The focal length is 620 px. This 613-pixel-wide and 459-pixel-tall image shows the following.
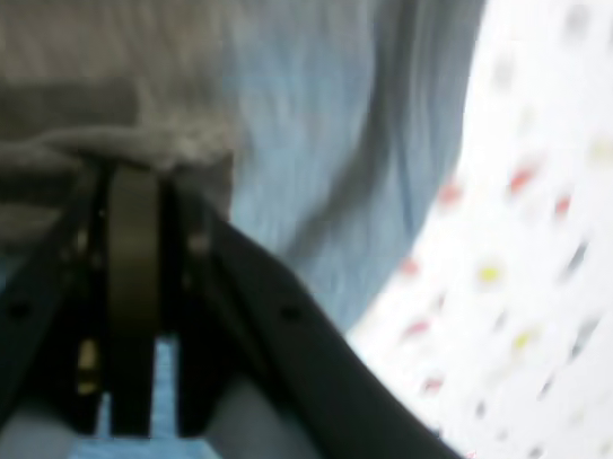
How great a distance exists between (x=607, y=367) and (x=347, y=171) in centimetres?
15.3

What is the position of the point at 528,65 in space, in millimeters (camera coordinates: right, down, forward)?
(60, -46, 201)

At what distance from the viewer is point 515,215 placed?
221 millimetres

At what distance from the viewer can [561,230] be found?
0.753ft

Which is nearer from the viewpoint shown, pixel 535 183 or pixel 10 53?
pixel 10 53

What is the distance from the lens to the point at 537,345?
24.8 cm

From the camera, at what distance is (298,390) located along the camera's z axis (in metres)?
0.070

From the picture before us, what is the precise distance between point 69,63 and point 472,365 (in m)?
0.177

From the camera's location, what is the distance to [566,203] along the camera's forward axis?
0.739 feet

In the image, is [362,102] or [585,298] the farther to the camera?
[585,298]

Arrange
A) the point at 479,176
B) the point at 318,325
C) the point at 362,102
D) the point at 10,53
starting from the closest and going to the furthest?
the point at 318,325, the point at 10,53, the point at 362,102, the point at 479,176

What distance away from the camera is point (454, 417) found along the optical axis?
24.9 centimetres

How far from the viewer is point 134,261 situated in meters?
0.089

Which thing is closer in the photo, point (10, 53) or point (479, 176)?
point (10, 53)

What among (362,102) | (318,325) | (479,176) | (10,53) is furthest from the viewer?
(479,176)

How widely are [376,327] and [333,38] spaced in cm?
10.4

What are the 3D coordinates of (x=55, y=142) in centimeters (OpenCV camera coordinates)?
(-5.8, -2.1, 13.6)

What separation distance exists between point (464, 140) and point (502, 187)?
2.3 centimetres

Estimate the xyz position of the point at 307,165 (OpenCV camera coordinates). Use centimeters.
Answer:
(-0.1, -1.6, 16.4)

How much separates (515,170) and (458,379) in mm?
78

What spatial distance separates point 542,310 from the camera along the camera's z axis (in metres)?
0.241

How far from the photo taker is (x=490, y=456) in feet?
0.867

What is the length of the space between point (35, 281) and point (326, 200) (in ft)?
0.326
